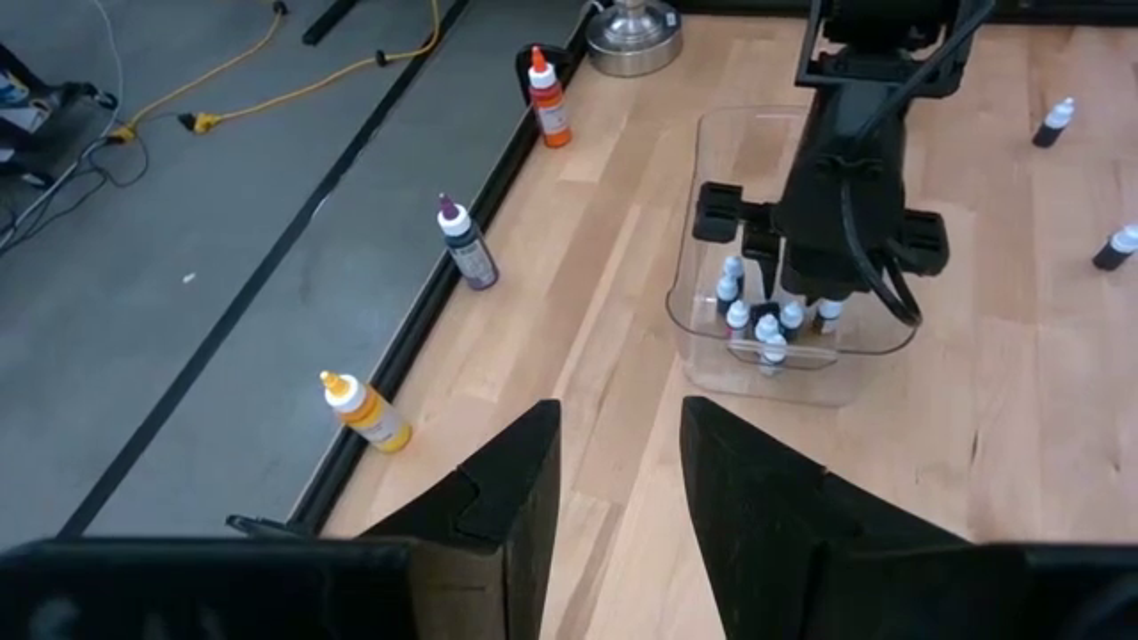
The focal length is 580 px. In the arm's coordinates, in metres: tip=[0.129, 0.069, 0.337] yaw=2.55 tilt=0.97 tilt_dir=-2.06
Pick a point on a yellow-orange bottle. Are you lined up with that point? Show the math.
Yellow-orange bottle: pixel (358, 402)
Where the gripper would land if lowered vertically: below the picture
Gap right in the picture ≈ -0.223 m
Gap up in the picture ≈ 0.162 m
Picture right, in the arm's axes = (cos(yaw), sin(yaw)) = (cos(2.55), sin(2.55)) = (-0.830, 0.558)
Picture up, in the arm's axes = (-sin(yaw), cos(yaw)) = (-0.558, -0.830)
Move = gap right · picture right + gap up · picture up = -0.223 · (-0.830, 0.558) + 0.162 · (-0.558, -0.830) = (0.095, -0.259) m
Goal = tip + move = (0.129, 0.069) + (0.095, -0.259) = (0.224, -0.190) m
Length of the move = √(0.095² + (-0.259)²) = 0.276 m
Lined up (within 0.02 m)? 0.276 ≥ 0.02, so no
